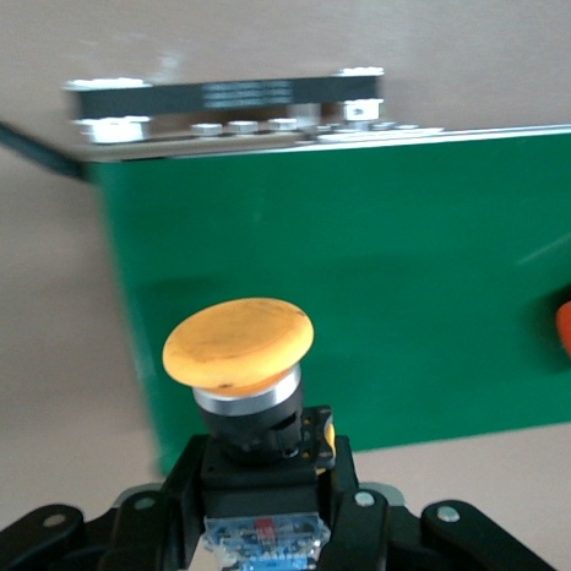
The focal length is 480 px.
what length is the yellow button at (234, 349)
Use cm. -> Looks like 4.1 cm.
